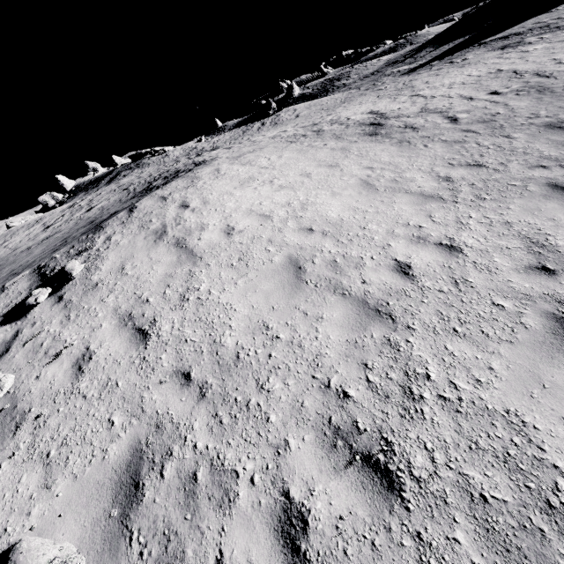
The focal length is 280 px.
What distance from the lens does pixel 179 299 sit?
5.59m

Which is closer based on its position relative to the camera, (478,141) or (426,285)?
(426,285)

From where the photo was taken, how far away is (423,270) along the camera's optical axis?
16.4ft

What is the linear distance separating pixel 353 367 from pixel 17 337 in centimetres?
656

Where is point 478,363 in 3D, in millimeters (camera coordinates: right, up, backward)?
(2525, -1050, -3631)

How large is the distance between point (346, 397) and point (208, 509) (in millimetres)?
1986

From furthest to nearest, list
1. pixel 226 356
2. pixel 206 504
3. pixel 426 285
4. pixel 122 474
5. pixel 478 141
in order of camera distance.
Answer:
pixel 478 141 > pixel 426 285 > pixel 226 356 > pixel 122 474 > pixel 206 504

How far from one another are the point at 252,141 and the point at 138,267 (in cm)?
1888

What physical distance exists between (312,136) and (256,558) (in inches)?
659

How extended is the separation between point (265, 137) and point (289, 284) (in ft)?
63.5

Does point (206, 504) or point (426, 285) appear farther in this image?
point (426, 285)

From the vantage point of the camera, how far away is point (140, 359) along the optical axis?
4.70 metres

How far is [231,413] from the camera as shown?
376 cm

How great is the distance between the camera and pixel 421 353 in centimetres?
387

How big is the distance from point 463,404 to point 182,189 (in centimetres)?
989

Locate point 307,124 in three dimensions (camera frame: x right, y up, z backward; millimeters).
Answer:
(1978, 11967, -21453)

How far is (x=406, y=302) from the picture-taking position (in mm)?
4555

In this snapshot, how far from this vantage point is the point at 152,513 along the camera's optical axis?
10.3 feet

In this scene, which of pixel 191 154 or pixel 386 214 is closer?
pixel 386 214

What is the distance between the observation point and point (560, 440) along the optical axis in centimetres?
288

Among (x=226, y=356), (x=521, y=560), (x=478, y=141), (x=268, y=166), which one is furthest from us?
(x=268, y=166)

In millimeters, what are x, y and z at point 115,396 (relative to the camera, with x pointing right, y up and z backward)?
(-2520, -1731, -4277)

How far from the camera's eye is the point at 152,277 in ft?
20.7
